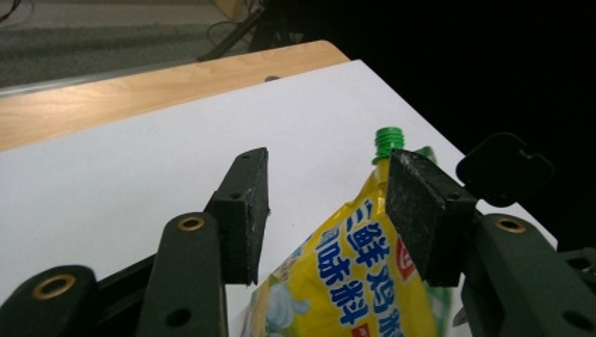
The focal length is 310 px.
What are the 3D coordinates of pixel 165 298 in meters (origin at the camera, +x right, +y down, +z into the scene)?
(-0.022, 0.022, 0.051)

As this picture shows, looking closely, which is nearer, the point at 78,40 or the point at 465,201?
the point at 465,201

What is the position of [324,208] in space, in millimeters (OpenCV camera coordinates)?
(33, 48, 362)

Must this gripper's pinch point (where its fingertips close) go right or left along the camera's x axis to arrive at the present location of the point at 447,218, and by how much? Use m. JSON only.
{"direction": "right", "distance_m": 0.026}

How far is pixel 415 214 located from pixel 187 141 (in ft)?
0.979

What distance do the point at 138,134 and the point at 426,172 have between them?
310mm

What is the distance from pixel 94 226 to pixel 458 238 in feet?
0.885

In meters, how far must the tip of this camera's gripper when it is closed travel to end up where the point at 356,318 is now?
0.091

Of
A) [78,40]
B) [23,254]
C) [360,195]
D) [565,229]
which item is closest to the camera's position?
[360,195]

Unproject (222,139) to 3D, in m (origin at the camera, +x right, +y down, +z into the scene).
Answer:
(-0.087, -0.033, 0.362)

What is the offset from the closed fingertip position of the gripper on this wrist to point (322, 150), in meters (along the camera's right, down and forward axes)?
(0.026, -0.030, 0.311)

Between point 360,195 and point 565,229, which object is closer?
point 360,195

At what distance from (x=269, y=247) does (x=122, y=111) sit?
232mm

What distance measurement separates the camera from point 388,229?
0.162m

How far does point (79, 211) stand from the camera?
25.0 centimetres

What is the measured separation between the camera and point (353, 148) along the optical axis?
1.500ft

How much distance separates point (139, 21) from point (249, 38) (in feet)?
1.827

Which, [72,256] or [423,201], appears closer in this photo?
[423,201]

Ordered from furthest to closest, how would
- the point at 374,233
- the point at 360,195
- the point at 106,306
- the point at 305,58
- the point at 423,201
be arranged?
1. the point at 305,58
2. the point at 360,195
3. the point at 374,233
4. the point at 423,201
5. the point at 106,306

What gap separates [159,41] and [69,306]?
1.711 meters

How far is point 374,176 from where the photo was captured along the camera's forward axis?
185mm

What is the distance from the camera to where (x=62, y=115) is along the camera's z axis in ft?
1.036

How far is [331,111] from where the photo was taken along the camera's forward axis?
49.0 cm

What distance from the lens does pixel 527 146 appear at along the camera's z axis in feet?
1.023

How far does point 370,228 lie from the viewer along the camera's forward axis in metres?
0.168

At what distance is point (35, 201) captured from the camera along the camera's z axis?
0.241 metres

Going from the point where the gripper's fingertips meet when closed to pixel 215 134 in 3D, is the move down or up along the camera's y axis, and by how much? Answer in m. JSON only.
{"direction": "up", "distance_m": 0.047}
